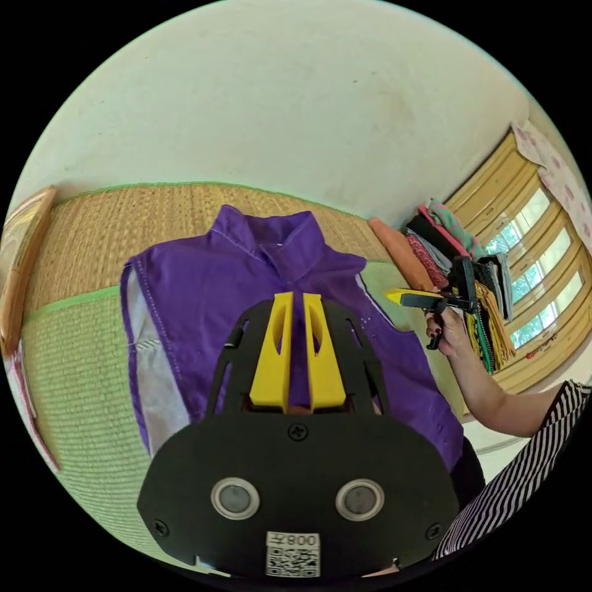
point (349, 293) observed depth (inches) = 20.0
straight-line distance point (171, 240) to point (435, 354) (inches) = 41.1
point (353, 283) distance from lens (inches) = 21.6
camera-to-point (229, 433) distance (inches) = 1.8
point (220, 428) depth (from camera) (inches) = 1.8
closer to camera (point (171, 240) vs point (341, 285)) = point (171, 240)
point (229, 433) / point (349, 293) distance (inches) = 19.6
